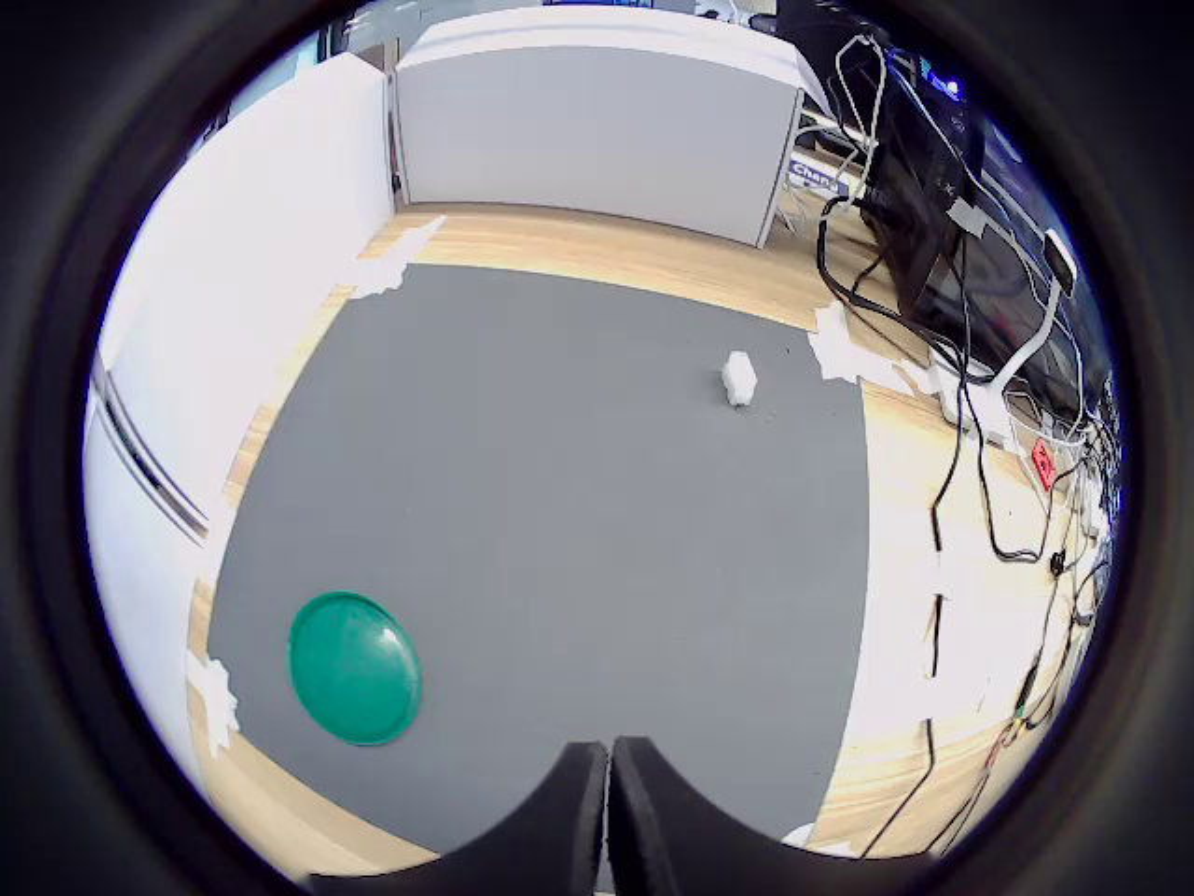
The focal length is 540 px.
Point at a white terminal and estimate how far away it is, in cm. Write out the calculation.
Pixel: (739, 381)
Edge pixels: (738, 351), (738, 406)
Span in the image = 406 - 351 = 55 px
True span ≈ 3.3 cm
Depth = focal length · true span / span in the image = 540 · 3.3 / 55 = 32.4 cm
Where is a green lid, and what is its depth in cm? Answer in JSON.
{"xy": [351, 667], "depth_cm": 22.2}
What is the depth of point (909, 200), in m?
0.33
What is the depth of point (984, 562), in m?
0.27
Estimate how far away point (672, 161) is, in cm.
34.8
